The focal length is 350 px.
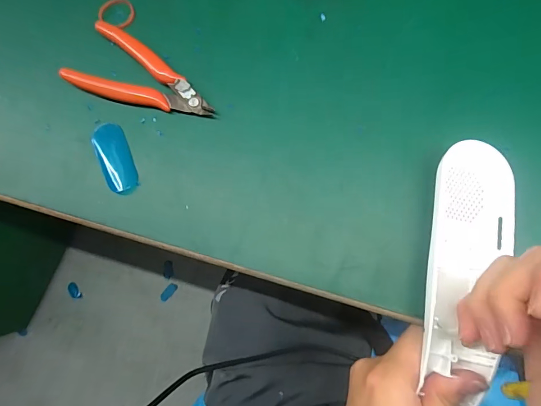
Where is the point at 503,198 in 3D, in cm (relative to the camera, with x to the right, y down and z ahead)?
(15.8, -0.3, 23.5)

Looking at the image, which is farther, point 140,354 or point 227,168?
point 140,354

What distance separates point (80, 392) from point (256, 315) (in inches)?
35.37

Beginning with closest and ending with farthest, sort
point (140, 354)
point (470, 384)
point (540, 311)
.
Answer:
point (540, 311), point (470, 384), point (140, 354)

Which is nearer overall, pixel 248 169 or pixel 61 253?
pixel 248 169

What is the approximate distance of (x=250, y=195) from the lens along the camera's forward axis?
260 mm

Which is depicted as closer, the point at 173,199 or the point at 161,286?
the point at 173,199

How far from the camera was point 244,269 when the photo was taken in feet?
0.825

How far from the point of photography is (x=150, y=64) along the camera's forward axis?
27.2cm

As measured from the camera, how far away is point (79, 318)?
104.7 cm

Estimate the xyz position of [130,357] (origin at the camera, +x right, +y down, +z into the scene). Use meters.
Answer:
(-0.387, 0.427, 1.013)

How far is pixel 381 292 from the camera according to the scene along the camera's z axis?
9.57 inches

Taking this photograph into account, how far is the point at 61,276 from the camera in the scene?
1037 mm

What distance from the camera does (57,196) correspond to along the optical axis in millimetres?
268

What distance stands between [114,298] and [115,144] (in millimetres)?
870

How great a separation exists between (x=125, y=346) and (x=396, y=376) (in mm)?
983

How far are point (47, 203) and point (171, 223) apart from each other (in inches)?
3.74

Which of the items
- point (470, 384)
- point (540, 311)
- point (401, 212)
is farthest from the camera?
point (401, 212)

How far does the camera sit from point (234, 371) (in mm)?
410

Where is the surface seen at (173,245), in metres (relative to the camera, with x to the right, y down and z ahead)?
(-0.070, 0.031, 0.260)

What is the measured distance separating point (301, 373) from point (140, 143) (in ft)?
0.960

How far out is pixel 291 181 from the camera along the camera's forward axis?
26.2 cm

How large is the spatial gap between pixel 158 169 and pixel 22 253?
36.94 inches
